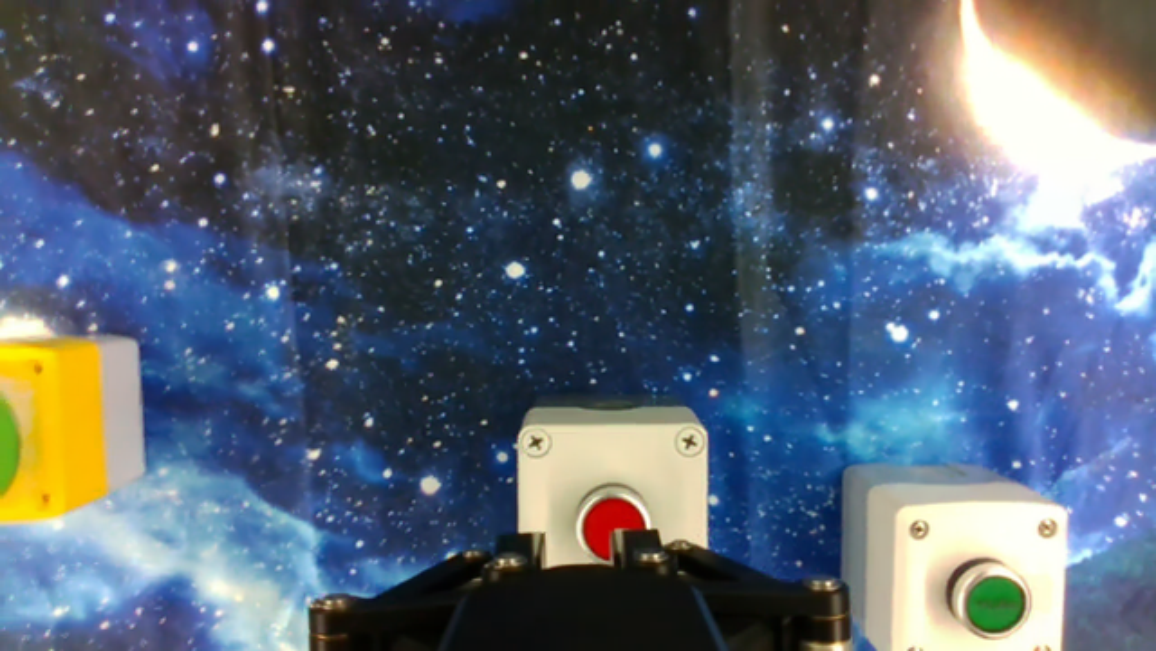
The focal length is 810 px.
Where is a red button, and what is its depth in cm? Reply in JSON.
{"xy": [611, 516], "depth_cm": 30.9}
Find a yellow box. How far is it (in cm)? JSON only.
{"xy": [69, 377], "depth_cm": 34.7}
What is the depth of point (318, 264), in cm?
39.6
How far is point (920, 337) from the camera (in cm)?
39.8
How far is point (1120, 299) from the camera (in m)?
0.396
